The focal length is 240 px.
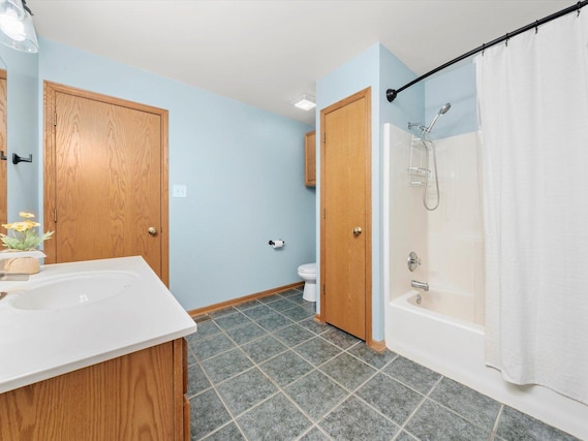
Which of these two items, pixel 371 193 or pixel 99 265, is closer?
pixel 99 265

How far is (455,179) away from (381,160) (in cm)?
76

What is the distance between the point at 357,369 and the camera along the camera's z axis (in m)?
1.63

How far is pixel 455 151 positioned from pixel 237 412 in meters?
2.48

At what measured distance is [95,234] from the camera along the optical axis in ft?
6.77

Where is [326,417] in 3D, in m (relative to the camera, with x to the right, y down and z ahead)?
(0.17, 1.03, 1.26)

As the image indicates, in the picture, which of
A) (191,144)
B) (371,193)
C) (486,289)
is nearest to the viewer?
(486,289)

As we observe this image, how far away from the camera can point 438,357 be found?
157 centimetres

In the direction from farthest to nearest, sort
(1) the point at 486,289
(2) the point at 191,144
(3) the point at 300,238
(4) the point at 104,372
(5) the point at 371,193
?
1. (3) the point at 300,238
2. (2) the point at 191,144
3. (5) the point at 371,193
4. (1) the point at 486,289
5. (4) the point at 104,372

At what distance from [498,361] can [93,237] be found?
2.92 meters

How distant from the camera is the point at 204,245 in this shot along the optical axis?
260 cm

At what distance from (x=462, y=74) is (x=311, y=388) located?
9.01 ft

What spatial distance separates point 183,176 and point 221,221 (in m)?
0.60

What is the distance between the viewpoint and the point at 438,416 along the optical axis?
48.5 inches

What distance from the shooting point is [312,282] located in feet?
9.44

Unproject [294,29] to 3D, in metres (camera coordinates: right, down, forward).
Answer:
(0.01, -1.34, 1.71)

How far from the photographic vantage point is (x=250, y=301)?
9.55 ft

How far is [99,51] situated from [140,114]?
485 mm

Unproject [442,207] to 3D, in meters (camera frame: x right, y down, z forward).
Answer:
(1.35, -0.12, 2.14)

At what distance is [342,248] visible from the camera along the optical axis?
2107 mm

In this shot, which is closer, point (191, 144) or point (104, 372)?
point (104, 372)

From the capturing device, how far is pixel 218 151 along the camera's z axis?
2653 mm
